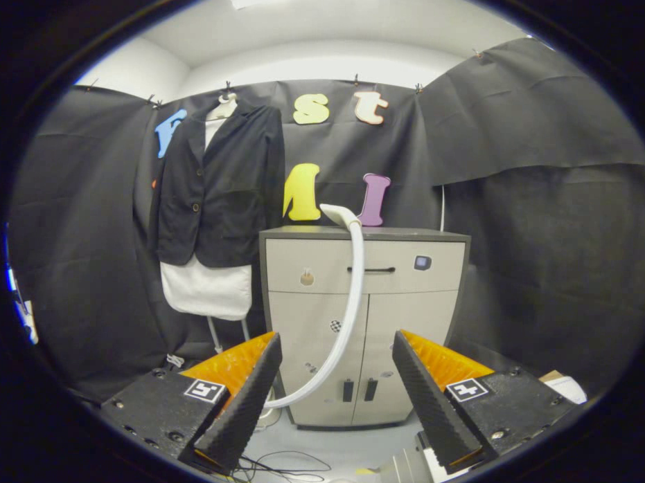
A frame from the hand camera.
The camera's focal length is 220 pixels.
Prompt: What depth would a depth sensor at the camera report for the white garment @ (206,288) (centimeters)? Leave out the unit.
Response: 59.9

Prompt: The dark blazer @ (222,185) is how far from the camera (centimeters)? Leave out the unit.
Response: 61.6

Prompt: The grey cabinet @ (365,320) — depth (centimeters)? Leave out the unit.
Response: 54.1

